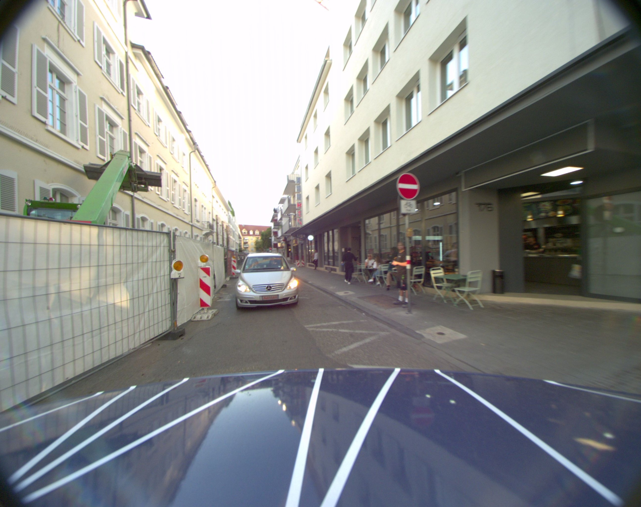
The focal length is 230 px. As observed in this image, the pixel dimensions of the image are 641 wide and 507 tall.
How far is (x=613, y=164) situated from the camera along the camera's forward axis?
4055 millimetres

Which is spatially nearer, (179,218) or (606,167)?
(606,167)

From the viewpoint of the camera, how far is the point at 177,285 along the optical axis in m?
4.23

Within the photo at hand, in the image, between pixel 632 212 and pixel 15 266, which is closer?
pixel 15 266

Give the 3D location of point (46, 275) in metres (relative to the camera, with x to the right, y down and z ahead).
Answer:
(-2.88, 0.20, 2.36)

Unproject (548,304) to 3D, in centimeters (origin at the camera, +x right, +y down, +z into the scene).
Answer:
(534, 113, 530)

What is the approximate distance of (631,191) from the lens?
181 inches

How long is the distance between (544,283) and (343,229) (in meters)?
9.76

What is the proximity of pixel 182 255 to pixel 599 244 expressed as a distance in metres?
9.42

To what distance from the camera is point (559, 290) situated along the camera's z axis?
7.05 metres

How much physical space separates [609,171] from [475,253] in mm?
2689

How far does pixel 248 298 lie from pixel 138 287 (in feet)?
8.55

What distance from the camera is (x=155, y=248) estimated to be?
390 cm

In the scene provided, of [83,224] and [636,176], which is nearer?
[83,224]

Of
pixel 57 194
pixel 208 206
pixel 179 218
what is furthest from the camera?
pixel 208 206

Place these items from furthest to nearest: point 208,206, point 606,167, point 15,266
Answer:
point 208,206 > point 606,167 > point 15,266

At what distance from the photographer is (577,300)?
5557 mm

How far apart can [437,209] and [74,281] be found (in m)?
24.6

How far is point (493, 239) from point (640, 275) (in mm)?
2504

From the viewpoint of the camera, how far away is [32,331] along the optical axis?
89.7 inches

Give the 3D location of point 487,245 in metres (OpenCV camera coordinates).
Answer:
(4.32, -0.27, 5.86)

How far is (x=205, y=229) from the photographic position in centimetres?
2782

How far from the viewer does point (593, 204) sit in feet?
16.4
